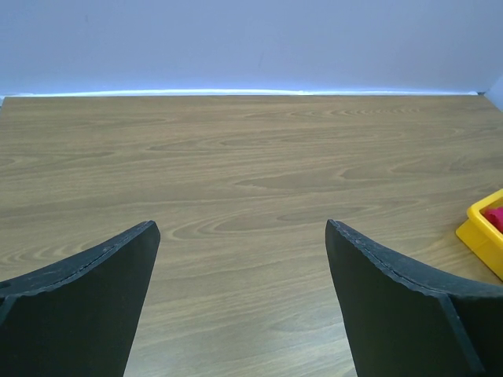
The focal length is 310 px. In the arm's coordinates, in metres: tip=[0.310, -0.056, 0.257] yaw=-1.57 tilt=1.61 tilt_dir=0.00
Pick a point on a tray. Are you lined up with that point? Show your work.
Tray: pixel (481, 228)
Spot straight below the gripper: (215, 355)
Offset right in the picture ≈ 0.369 m
Offset up in the picture ≈ 0.164 m
Picture right, in the arm's axes = (cos(yaw), sin(yaw)) = (cos(-1.57), sin(-1.57)) = (0.001, -1.000)
Picture up, in the arm's axes = (-sin(yaw), cos(yaw)) = (1.000, 0.001)
Move = offset right × picture right + offset up × picture up = 0.369 × (0.001, -1.000) + 0.164 × (1.000, 0.001) = (0.164, -0.369) m
Target = tip + move = (0.310, -0.056) + (0.164, -0.369) = (0.474, -0.425) m
Distance to move = √(0.164² + (-0.369)²) = 0.404 m
Lined up (within 0.02 m)? 0.404 ≥ 0.02, so no
